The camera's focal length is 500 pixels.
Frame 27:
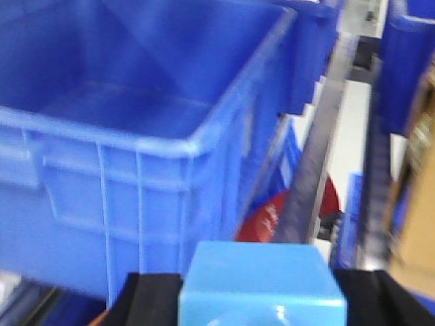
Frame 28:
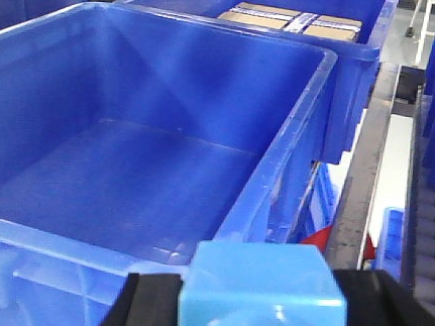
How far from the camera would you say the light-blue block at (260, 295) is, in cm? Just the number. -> 8.9
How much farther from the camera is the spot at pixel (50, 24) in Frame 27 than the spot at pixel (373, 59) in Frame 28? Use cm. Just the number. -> 9.2
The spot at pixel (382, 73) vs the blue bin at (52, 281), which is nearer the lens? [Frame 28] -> blue bin at (52, 281)
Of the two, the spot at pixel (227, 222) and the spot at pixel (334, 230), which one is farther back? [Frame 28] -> spot at pixel (334, 230)
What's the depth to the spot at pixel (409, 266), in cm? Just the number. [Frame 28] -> 53.3
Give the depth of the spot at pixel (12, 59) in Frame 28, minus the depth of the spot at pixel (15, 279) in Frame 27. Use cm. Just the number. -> 10.0
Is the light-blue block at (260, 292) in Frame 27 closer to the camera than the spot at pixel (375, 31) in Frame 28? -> yes
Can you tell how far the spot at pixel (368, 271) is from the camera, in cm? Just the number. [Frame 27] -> 11.2
